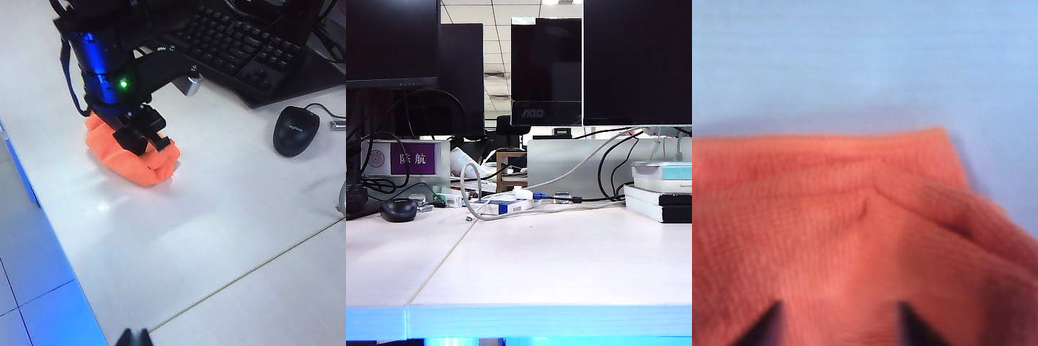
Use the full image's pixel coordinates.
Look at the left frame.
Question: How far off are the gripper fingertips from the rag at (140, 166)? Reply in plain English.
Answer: The rag at (140, 166) lies roughly 38.9 centimeters from the fingertips.

